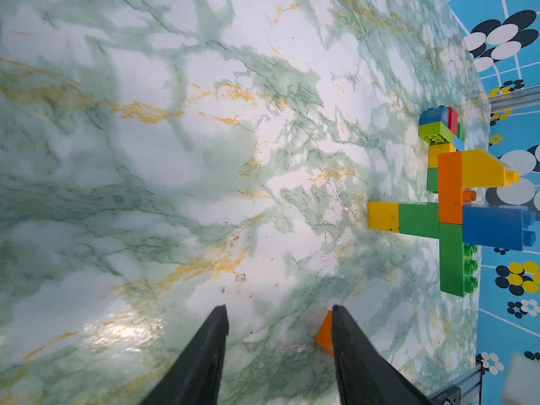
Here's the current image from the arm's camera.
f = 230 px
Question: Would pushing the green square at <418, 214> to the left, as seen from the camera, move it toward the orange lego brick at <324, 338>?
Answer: yes

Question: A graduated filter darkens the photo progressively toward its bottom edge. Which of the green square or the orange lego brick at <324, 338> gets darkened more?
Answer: the orange lego brick

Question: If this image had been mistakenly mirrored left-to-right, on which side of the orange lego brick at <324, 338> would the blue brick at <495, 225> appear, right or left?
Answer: left

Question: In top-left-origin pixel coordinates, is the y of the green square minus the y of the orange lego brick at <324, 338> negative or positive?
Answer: negative

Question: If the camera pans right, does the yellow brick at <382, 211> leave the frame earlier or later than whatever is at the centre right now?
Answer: later

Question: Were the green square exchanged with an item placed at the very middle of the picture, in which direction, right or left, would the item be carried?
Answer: right

